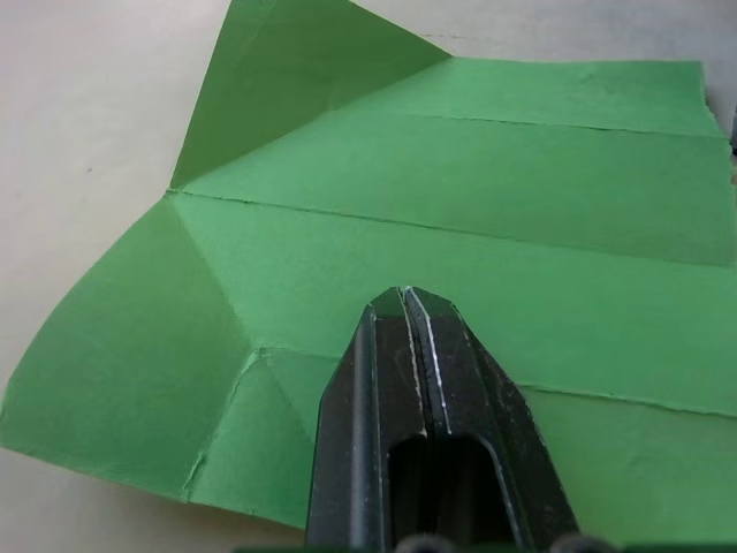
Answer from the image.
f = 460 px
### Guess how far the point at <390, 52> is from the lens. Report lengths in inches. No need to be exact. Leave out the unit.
6

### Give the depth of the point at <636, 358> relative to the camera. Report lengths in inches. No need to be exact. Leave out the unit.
4

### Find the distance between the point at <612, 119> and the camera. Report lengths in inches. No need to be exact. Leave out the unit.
5

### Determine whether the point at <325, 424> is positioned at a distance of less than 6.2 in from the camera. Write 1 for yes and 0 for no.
1

